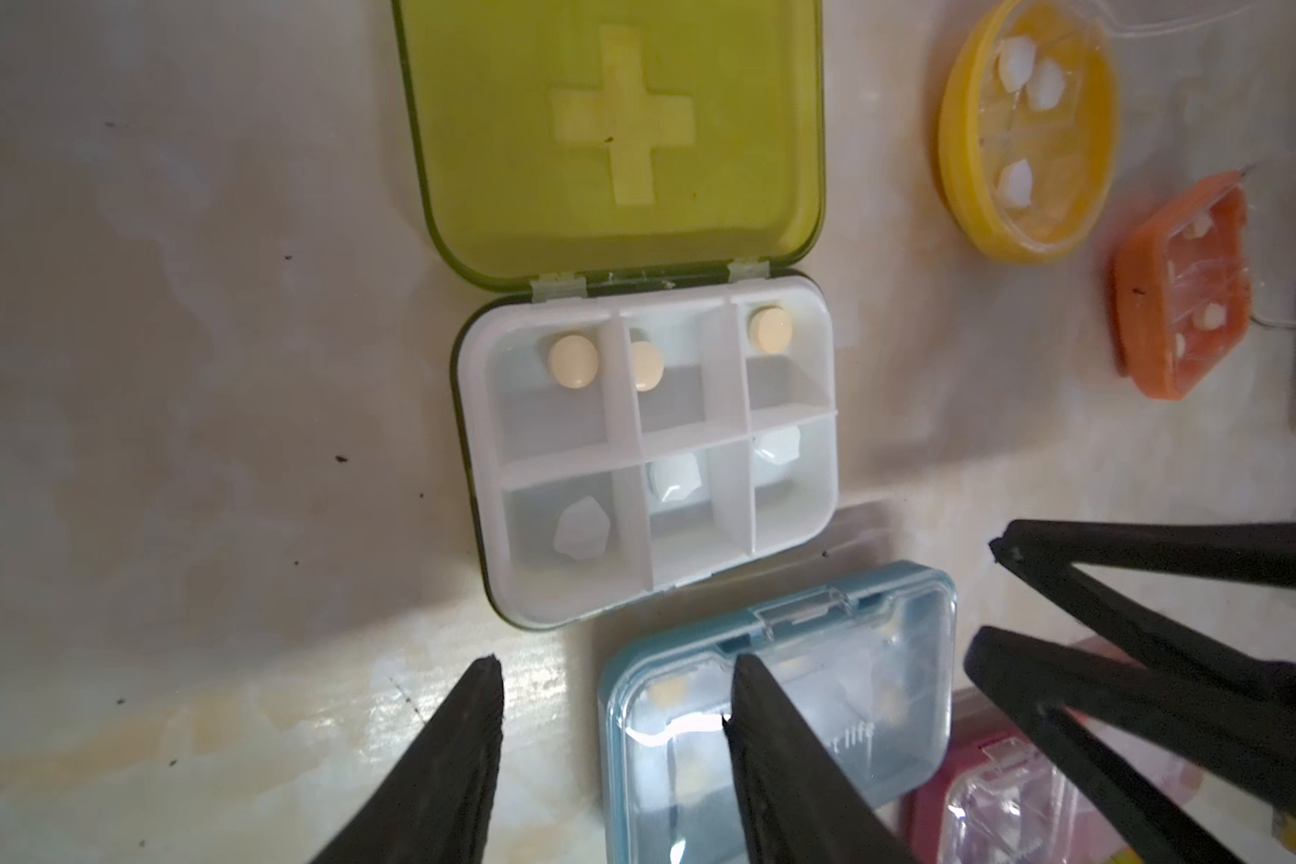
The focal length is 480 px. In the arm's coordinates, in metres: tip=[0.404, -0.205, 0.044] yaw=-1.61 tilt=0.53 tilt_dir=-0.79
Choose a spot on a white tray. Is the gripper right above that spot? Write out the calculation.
White tray: pixel (559, 445)
Going straight down, the gripper lands at: (562, 622)
Error right in the image ≈ -0.002 m
Error up in the image ≈ 0.043 m
Image right, in the arm's axes = (cos(yaw), sin(yaw)) = (cos(-1.61), sin(-1.61)) = (-0.039, -0.999)
Image up, in the arm's axes = (-sin(yaw), cos(yaw)) = (0.999, -0.039)
Move = error right * image right + error up * image up = -0.002 * (-0.039, -0.999) + 0.043 * (0.999, -0.039) = (0.043, 0.000) m
Target = tip + move = (0.404, -0.205) + (0.043, 0.000) = (0.447, -0.205) m
Length of the move = sqrt(0.043^2 + 0.000^2) = 0.043 m
Lined up (within 0.02 m)? 0.043 >= 0.02, so no
